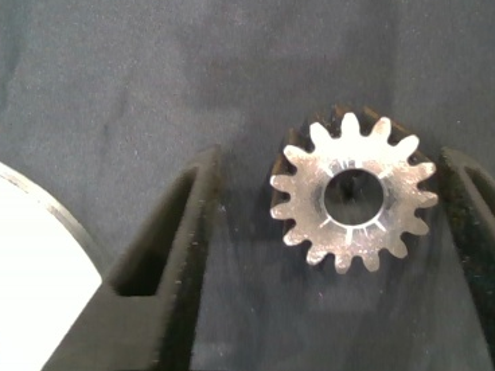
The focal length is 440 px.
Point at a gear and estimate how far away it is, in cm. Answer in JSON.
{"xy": [357, 155], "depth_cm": 10.9}
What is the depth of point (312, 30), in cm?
12.0
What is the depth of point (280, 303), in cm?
14.6
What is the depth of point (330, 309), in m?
0.15
